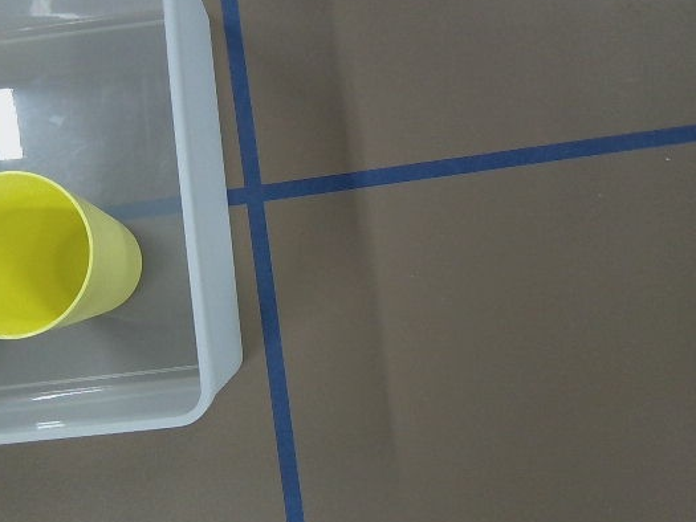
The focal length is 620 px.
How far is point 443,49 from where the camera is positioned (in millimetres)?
360

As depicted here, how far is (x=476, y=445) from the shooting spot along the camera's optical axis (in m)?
0.347

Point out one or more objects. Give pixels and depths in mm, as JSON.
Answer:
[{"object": "cup", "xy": [23, 253], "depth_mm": 333}]

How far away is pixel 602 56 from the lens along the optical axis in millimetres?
356

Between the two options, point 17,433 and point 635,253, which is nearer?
point 17,433

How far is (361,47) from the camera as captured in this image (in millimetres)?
363

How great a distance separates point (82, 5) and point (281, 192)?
0.157 meters

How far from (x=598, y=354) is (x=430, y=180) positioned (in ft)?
0.453

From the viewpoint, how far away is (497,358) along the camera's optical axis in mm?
349

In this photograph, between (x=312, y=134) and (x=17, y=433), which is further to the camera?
(x=312, y=134)

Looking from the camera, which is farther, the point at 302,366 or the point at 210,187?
the point at 302,366

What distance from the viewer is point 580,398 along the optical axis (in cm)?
34.5

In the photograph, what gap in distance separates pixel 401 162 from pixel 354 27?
8.4 centimetres

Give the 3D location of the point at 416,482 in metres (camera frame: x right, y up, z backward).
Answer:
(0.039, -0.126, -0.347)

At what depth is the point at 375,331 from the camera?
353 millimetres

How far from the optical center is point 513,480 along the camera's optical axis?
0.344m

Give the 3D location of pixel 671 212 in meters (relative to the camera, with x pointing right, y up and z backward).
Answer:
(0.186, 0.028, -0.349)

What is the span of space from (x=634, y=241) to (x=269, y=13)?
0.820 ft
